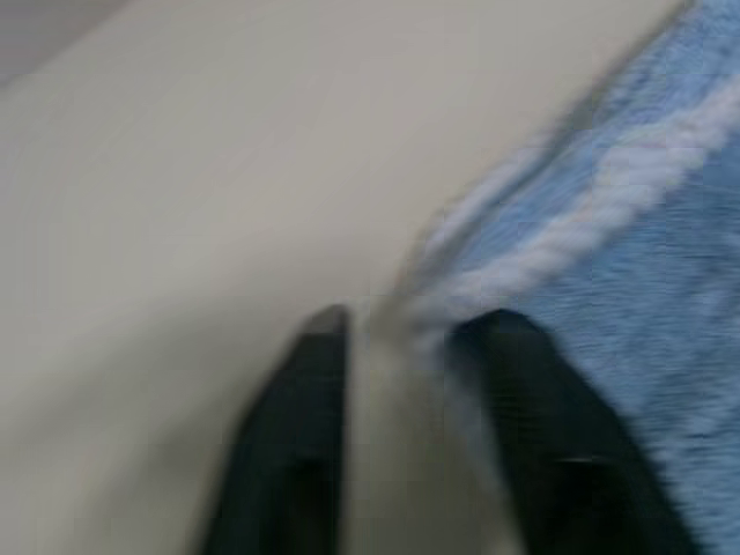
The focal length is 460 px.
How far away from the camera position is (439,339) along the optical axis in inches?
3.72

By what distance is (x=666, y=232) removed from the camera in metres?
0.10

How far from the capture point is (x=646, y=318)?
9.3cm

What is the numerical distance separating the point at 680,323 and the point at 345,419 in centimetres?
7.2

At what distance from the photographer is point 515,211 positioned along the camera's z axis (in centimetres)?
10.2

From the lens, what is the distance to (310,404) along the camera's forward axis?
0.07m

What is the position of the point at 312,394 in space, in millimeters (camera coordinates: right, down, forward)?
(-9, 17, 69)

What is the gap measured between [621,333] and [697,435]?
2.2 cm

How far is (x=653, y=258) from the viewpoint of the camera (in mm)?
95

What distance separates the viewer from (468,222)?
107 mm

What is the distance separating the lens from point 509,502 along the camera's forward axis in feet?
0.23

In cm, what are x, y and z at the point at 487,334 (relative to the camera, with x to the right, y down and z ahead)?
(2.0, 1.0, 7.9)

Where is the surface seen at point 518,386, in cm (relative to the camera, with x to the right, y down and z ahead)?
(2.3, 1.7, 7.0)

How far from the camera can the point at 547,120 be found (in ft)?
0.35

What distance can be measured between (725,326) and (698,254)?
15mm
